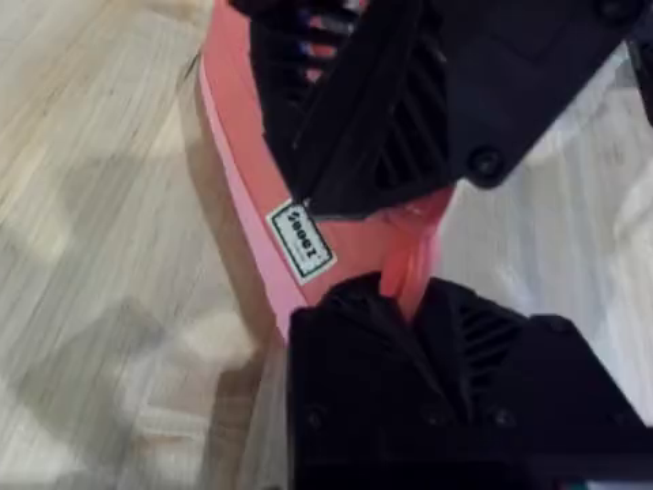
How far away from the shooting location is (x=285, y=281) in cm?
21.4

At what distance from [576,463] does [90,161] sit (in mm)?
243

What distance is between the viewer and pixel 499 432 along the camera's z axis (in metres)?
0.11

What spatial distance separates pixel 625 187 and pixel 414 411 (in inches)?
14.51

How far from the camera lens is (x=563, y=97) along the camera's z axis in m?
0.10

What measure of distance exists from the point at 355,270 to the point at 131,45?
22.1 cm

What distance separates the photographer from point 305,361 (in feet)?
0.46

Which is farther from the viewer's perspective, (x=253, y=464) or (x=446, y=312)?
(x=253, y=464)

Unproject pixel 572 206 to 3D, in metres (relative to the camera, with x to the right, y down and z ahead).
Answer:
(0.176, -0.028, 0.377)

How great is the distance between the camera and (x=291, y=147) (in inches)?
5.92

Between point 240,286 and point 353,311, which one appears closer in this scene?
point 353,311

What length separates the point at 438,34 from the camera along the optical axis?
11.0 cm

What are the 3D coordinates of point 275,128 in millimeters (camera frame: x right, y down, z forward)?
(-15, -35, 149)

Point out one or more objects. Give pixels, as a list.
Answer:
- small white label [299,241]
- bag [242,150]

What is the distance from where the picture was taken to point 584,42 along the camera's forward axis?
0.10 meters

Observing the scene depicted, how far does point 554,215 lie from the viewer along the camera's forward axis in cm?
36.5

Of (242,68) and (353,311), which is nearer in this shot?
(353,311)

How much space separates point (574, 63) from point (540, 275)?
25.5cm
